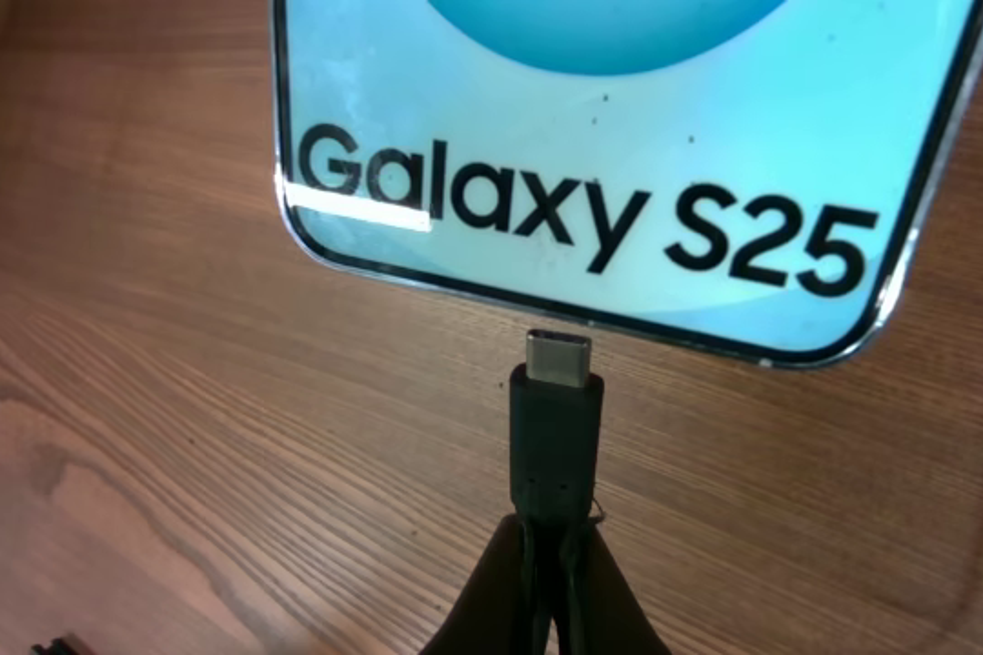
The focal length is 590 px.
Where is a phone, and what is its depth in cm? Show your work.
Location: (641, 166)
Opposite edges: (277, 183), (938, 183)
Size in the image = 938 − 277 = 661 px
Physical size ≈ 7.0 cm
Depth = focal length × physical size / size in the image = 590 × 7.0 / 661 = 6.2 cm
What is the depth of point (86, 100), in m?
0.546
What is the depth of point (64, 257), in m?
0.518
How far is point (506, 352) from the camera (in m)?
0.336
